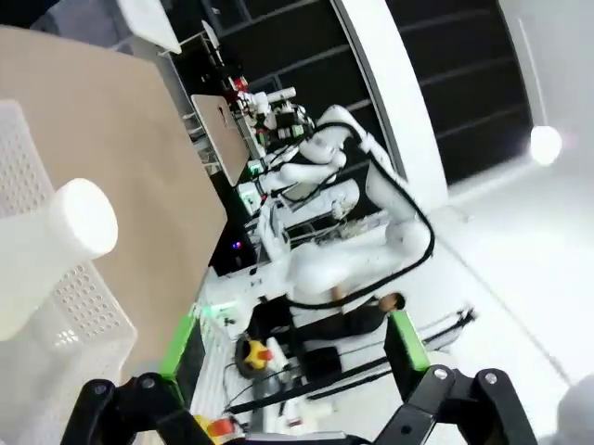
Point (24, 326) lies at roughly 0.25 meters from the camera.
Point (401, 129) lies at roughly 4.62 meters from the camera.
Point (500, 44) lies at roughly 4.18 meters from the camera.
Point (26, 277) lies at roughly 0.17 meters from the camera.
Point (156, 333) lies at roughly 0.48 meters from the camera.
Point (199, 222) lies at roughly 0.86 meters from the camera.
